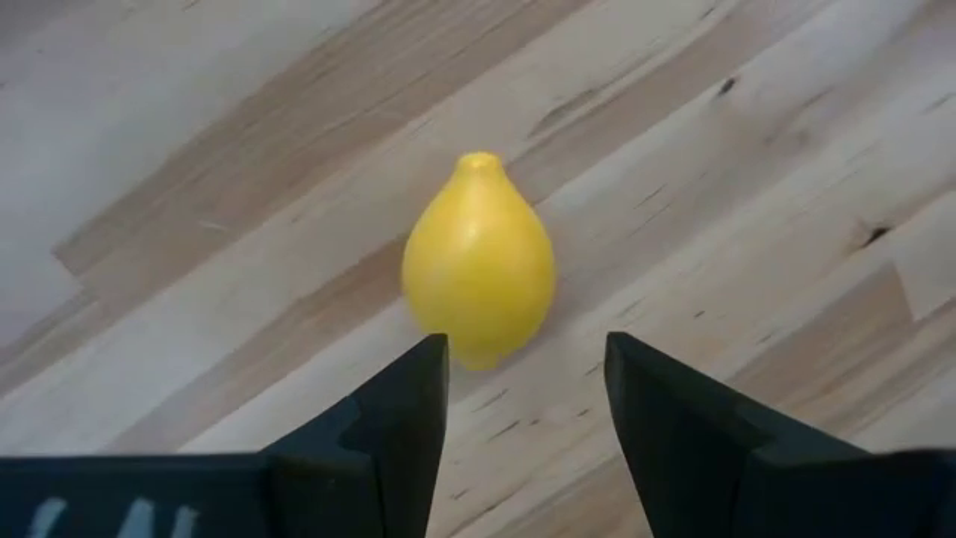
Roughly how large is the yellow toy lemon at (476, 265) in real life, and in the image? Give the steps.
Actual span ≈ 5.2 cm
Edges: (431, 202), (529, 339)
Apparent span = sqrt((529 - 431)^2 + (339 - 202)^2) = 168 px
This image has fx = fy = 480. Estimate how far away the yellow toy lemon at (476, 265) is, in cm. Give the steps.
Depth = focal length * actual span / apparent span = 480 * 5.2 / 168 = 14.9 cm
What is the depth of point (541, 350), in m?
0.177
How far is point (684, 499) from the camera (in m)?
0.072
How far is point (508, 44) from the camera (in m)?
0.153
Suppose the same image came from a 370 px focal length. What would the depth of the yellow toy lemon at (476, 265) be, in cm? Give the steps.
Depth = focal length * actual span / apparent span = 370 * 5.2 / 168 = 11.5 cm
